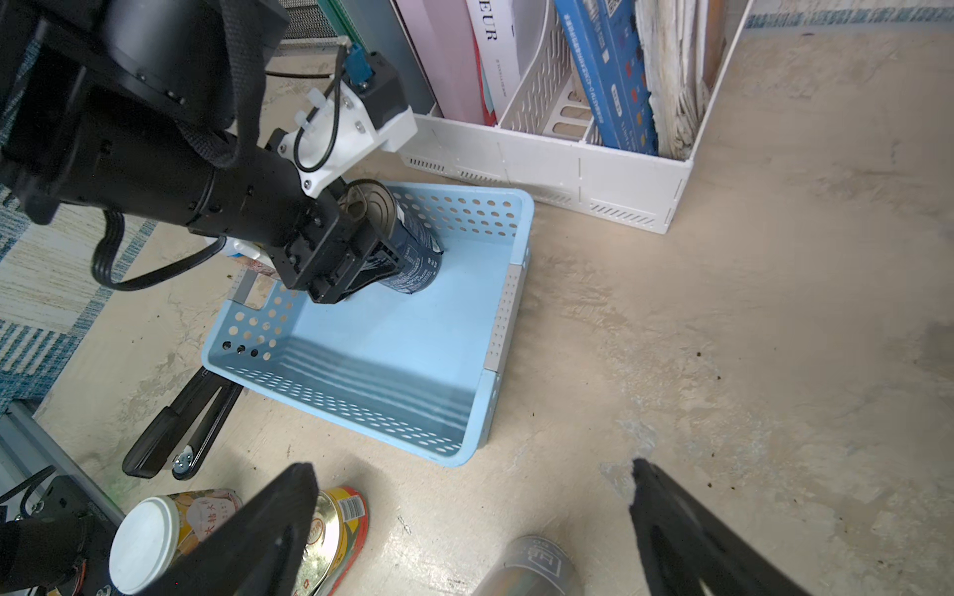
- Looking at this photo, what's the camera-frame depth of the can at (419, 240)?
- The can at (419, 240) sits about 13.3 inches away.
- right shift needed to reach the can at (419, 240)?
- no
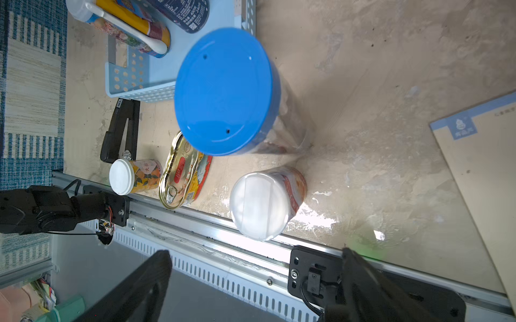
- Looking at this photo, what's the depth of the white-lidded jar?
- The white-lidded jar sits about 7.2 inches away.
